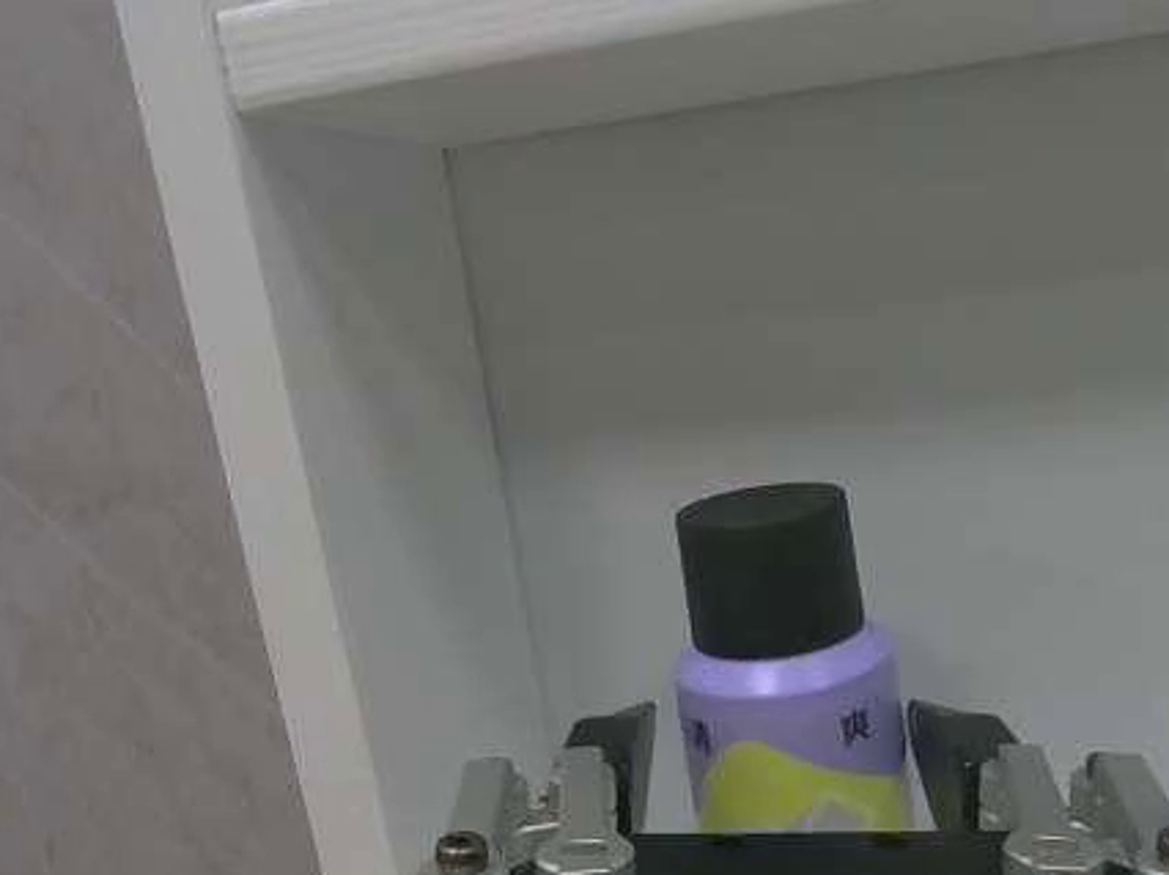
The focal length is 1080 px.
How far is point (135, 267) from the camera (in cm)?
31.2
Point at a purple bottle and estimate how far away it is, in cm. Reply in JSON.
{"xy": [788, 698], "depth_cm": 19.8}
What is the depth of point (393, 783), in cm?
21.8
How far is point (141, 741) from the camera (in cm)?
34.7
